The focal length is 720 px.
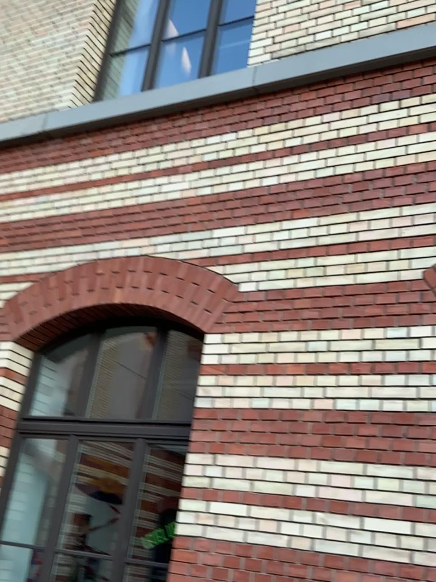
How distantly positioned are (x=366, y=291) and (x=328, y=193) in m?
0.76

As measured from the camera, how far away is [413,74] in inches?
186

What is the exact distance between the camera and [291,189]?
481 cm

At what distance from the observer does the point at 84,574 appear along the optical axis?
4.66m

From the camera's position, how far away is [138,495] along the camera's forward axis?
466cm

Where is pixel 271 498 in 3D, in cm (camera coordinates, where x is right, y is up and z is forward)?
(30, -116, 399)

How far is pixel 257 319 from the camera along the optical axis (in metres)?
4.50

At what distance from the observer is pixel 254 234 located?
4795mm

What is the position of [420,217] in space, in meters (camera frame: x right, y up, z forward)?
(1.19, 0.43, 4.27)

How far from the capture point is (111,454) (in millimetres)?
4918

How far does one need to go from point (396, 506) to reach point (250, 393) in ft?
3.52

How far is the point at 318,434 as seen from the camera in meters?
4.02

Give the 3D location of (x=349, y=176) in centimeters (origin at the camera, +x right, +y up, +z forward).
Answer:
(83, 73, 463)

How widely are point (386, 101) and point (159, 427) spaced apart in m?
2.59

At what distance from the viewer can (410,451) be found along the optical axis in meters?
3.78
